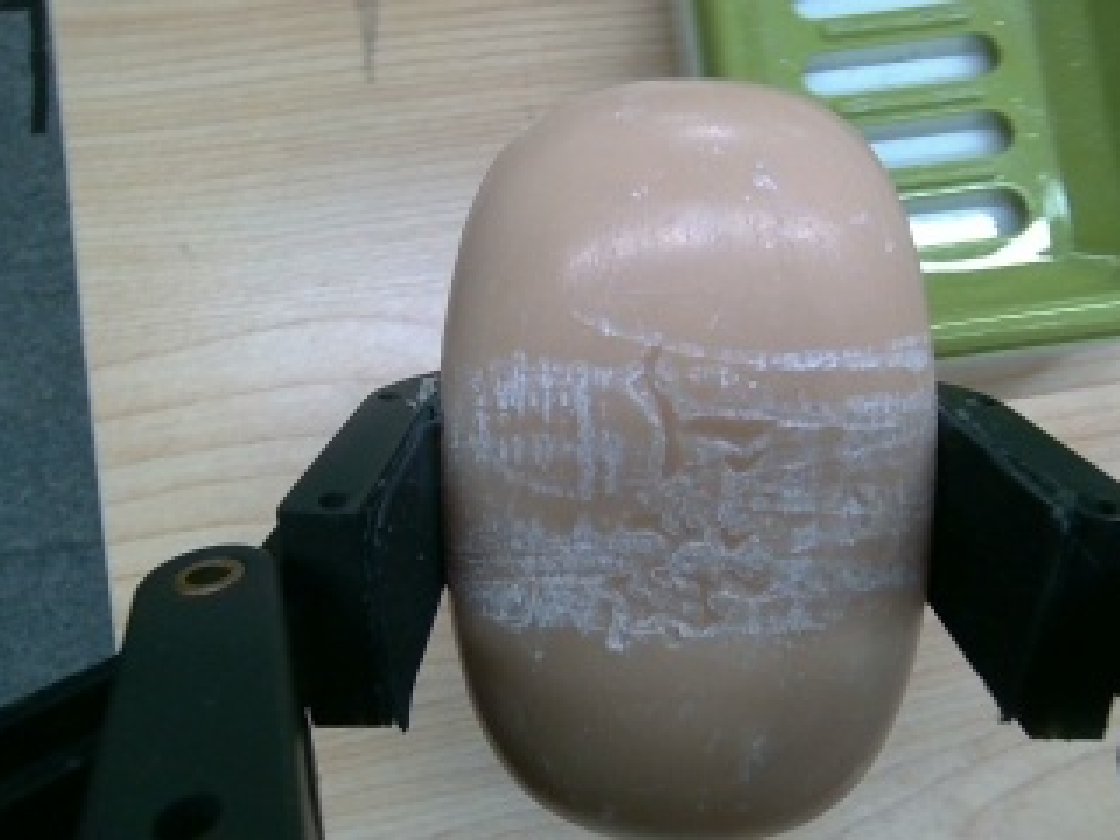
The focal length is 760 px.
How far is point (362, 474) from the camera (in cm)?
7.2
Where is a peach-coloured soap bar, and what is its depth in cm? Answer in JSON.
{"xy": [687, 355], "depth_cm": 7.3}
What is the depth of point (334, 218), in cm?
16.9
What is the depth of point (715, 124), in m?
0.078
